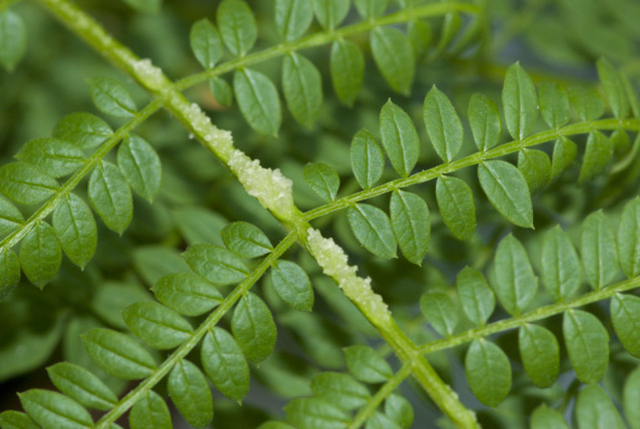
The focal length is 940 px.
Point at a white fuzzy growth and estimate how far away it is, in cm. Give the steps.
Position in the image: (347, 276)
Opposite edges: (307, 231), (387, 322)
Span in pixels = sqrt((387 - 307)^2 + (322 - 231)^2) = 121 px
Real span: about 1.9 cm
Distance = focal length * real span / span in pixels = 940 * 1.9 / 121 = 14.8 cm
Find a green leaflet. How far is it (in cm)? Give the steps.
Position in the image: (514, 276)
Opposite edges: (509, 235), (519, 314)
Span in pixels = sqrt((519 - 509)^2 + (314 - 235)^2) = 80 px
Real span: about 1.2 cm
Distance = focal length * real span / span in pixels = 940 * 1.2 / 80 = 14.1 cm
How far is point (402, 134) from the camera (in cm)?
14.4
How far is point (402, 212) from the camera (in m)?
0.143
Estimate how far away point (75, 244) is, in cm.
14.1
